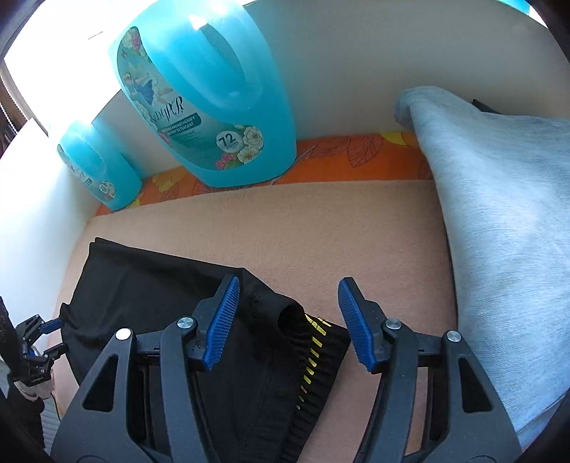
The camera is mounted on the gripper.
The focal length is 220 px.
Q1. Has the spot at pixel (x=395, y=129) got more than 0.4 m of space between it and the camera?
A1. no

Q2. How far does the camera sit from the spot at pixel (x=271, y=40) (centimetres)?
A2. 15 cm

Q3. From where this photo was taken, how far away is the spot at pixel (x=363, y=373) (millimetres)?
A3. 107 mm

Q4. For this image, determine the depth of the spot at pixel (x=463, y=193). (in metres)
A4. 0.09 m

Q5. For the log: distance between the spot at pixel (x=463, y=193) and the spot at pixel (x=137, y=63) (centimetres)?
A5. 25 cm

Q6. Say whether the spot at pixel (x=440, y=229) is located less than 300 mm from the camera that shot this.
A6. yes

